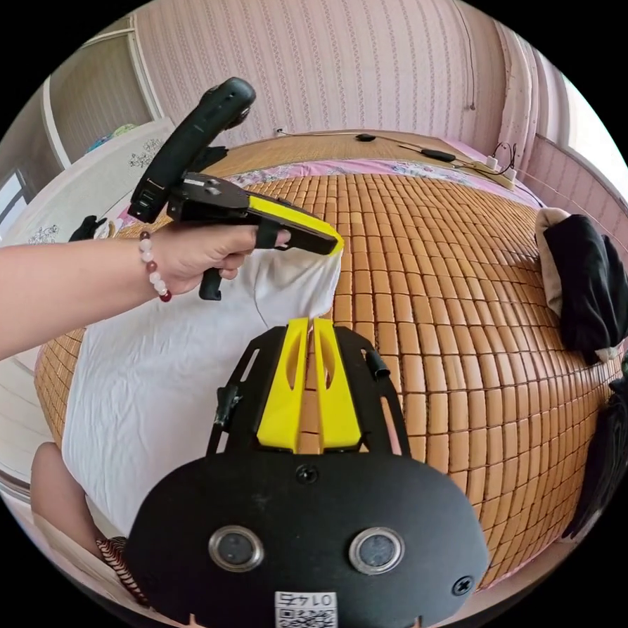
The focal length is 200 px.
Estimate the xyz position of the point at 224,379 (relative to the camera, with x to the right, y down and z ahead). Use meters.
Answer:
(-0.097, 0.070, 0.193)

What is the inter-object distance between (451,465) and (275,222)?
10.16 inches

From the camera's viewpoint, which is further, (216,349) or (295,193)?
(295,193)

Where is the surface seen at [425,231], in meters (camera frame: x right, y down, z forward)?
(0.189, -0.139, 0.287)

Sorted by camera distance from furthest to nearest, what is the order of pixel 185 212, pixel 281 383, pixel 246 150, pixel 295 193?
pixel 246 150
pixel 295 193
pixel 185 212
pixel 281 383

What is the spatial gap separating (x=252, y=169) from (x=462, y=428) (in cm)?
89.9

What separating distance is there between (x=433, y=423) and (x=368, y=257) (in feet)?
0.72

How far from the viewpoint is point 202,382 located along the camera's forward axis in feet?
0.63

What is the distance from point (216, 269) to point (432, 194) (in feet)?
1.59

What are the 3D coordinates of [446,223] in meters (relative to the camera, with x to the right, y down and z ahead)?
(0.250, -0.169, 0.301)

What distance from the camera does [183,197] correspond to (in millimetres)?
104

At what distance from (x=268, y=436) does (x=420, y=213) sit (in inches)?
16.44

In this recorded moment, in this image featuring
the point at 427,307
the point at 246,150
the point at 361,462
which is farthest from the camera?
the point at 246,150

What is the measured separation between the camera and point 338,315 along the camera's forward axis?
0.22 metres

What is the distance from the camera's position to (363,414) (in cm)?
6.4

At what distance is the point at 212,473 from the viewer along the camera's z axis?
1.54 inches

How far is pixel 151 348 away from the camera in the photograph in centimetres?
22.4

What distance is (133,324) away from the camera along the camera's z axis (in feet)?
0.84

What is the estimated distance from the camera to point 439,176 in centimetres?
44.1

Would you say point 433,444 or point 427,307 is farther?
point 427,307

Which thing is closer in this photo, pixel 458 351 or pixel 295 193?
pixel 458 351

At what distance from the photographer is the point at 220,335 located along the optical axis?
22.4 cm

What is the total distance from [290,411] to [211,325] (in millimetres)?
212
